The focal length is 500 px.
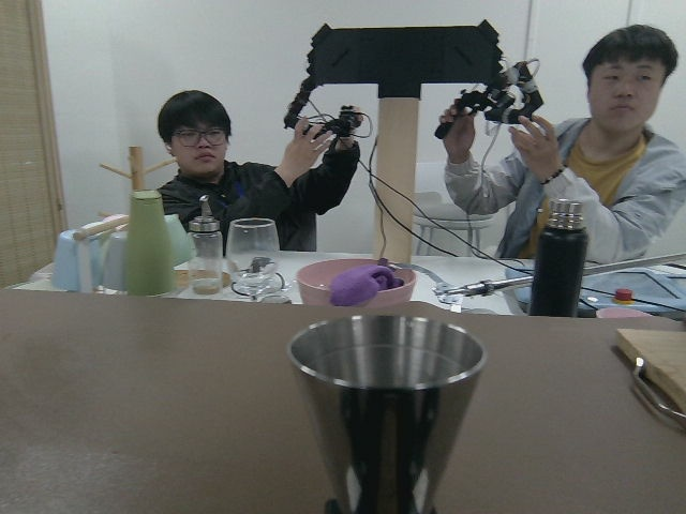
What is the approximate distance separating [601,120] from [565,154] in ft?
0.58

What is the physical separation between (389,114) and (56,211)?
4.491ft

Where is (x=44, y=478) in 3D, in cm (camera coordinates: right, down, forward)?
(-20.0, 14.6, 33.2)

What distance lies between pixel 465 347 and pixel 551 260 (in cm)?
65.2

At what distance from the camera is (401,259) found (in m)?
1.23

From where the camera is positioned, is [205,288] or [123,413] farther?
[205,288]

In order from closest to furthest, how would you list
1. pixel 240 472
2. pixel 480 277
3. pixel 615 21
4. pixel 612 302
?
pixel 240 472 → pixel 612 302 → pixel 480 277 → pixel 615 21

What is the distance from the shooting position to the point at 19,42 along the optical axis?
1647mm

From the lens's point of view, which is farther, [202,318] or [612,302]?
[612,302]

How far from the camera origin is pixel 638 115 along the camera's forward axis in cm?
123.2

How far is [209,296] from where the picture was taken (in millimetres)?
896

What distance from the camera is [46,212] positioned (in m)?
1.80

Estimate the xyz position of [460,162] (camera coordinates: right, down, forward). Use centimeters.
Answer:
(31.3, -26.2, 133.8)

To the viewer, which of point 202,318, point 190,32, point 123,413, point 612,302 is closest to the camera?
point 123,413

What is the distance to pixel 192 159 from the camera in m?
1.39

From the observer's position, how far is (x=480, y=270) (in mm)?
1176

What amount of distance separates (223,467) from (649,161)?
1326 millimetres

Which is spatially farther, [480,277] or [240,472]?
[480,277]

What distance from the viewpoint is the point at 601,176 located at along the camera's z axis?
134.3 cm

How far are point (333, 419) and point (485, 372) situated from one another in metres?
0.39

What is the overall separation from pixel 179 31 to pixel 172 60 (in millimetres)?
140

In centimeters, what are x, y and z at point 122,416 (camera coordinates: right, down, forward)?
(-17.9, 12.7, 40.3)

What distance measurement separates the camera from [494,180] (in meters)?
1.52
